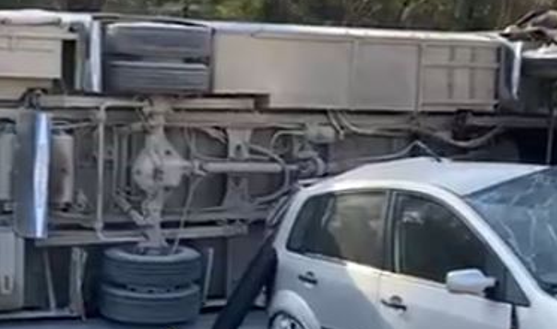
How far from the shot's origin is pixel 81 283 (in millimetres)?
10616

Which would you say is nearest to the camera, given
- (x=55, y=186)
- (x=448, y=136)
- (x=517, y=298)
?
(x=517, y=298)

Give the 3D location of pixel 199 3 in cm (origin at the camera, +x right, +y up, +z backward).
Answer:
(-151, 305, -2458)

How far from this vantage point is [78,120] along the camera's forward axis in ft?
34.3

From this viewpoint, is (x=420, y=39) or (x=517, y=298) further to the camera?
(x=420, y=39)

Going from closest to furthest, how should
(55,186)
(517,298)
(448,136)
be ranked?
1. (517,298)
2. (55,186)
3. (448,136)

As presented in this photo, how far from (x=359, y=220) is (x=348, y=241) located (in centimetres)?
15

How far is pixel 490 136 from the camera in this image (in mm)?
12277

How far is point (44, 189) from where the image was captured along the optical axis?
10007mm

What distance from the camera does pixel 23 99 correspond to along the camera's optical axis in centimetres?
1030

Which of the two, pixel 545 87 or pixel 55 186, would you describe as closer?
pixel 55 186

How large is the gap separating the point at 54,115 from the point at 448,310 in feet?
14.6

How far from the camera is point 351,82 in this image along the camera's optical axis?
1136cm

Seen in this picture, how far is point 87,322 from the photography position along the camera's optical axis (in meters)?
10.5

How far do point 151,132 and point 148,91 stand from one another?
0.37m

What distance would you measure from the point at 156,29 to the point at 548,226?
427cm

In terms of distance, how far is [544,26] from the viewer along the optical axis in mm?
12993

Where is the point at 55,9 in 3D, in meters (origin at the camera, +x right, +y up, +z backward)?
(-3.98, 2.76, -23.06)

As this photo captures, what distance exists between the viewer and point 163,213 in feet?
35.7

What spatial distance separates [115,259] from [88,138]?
1040 millimetres

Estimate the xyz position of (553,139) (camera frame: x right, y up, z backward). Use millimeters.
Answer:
(2611, 234, -12326)

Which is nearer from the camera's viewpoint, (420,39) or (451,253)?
(451,253)

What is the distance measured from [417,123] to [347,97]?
0.87 meters
